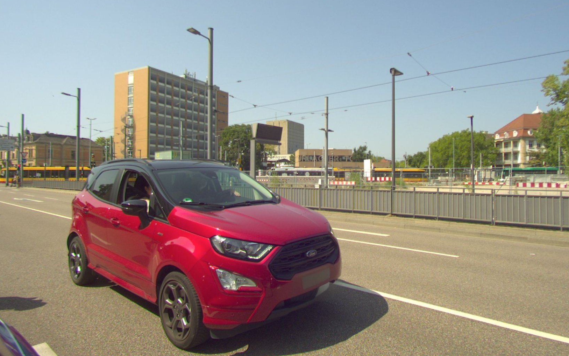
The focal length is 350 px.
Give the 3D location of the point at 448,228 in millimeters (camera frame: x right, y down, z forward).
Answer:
(4433, 1331, 9415)

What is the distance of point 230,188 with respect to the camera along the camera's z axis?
14.3ft

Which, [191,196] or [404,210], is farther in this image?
[404,210]

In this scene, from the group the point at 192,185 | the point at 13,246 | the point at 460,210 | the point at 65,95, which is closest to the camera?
the point at 192,185

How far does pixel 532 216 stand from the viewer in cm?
853

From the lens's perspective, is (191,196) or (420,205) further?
(420,205)

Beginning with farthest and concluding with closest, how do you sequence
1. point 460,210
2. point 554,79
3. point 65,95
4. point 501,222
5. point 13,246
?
point 554,79 → point 65,95 → point 460,210 → point 501,222 → point 13,246

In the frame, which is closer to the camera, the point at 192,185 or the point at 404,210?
the point at 192,185

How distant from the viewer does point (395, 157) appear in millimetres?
11083

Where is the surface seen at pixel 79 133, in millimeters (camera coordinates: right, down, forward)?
(-18360, -3890, 31470)

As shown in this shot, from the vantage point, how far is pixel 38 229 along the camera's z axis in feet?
31.5

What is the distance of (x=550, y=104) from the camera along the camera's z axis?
172 feet

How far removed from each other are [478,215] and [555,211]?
1.67 metres

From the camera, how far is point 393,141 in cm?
1107

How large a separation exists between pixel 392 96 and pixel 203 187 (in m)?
8.33

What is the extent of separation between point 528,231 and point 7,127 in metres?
64.0

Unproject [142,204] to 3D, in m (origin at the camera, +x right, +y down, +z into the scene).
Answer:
(-1.64, 0.30, 4.09)

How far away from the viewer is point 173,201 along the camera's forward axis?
4970 mm

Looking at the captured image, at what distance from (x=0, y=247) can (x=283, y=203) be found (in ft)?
21.8

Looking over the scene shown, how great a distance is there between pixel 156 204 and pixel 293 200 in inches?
65.2

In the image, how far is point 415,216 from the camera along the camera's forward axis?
1049 cm

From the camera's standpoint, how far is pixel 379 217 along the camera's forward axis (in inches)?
438

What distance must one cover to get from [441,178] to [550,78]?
2112 cm
